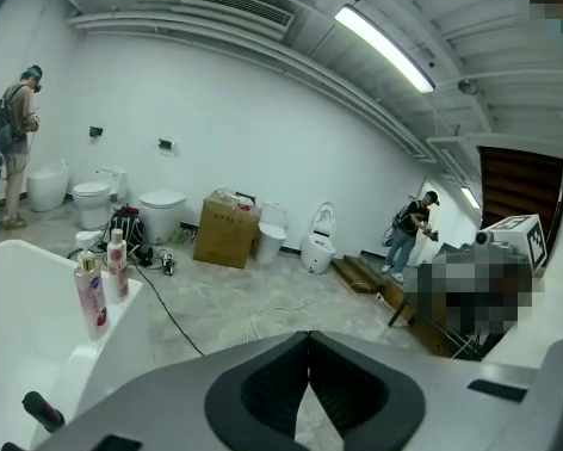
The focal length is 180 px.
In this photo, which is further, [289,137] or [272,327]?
[289,137]

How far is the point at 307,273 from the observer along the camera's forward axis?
237.4 cm

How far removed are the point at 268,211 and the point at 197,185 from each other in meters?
1.027

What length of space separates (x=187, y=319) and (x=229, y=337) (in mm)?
312

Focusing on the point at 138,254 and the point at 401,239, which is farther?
the point at 401,239

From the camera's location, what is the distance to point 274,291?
68.20 inches

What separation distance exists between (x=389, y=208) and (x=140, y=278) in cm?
383.6

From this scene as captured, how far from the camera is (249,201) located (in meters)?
2.287

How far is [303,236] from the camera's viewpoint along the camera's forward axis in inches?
114.39

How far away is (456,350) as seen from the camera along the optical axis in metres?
1.103

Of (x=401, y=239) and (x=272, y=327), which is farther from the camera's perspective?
(x=401, y=239)

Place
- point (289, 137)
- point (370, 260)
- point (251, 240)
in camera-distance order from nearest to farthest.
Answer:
point (251, 240)
point (289, 137)
point (370, 260)

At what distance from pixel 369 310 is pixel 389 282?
2.585 feet

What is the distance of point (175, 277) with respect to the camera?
1445 mm

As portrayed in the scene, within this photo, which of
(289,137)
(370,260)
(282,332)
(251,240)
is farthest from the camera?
(370,260)

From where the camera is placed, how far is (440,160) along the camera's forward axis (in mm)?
2602

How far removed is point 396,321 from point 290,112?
3119 mm

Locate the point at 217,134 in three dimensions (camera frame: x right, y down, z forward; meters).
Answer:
(-0.841, -1.190, 2.232)

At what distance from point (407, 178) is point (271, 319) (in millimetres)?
3540

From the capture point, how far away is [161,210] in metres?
1.718

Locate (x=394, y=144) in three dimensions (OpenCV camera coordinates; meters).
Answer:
(1.981, -1.522, 2.780)

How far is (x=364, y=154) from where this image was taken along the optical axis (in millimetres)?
2719

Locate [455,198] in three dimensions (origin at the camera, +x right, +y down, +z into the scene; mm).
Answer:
(4426, -841, 3426)
